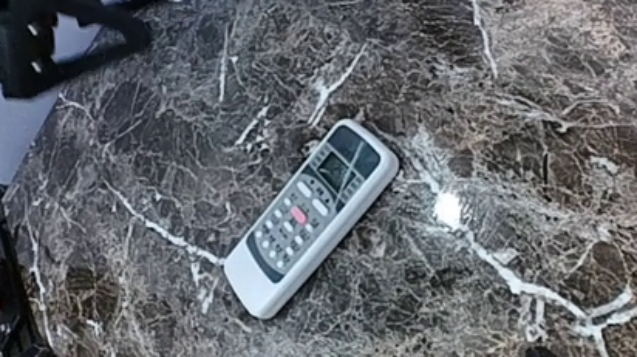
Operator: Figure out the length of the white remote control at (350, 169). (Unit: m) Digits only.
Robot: 0.133
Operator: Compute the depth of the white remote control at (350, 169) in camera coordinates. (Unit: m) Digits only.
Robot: 0.313
